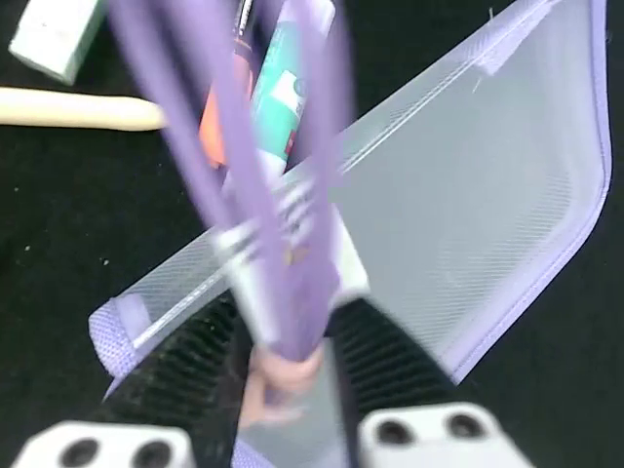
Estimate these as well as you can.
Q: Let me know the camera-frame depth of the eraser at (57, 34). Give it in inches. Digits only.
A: 5.6
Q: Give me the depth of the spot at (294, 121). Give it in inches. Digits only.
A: 6.3
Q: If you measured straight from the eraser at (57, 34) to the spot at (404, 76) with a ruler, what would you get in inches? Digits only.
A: 5.2
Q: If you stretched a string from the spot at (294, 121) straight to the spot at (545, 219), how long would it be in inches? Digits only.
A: 5.4
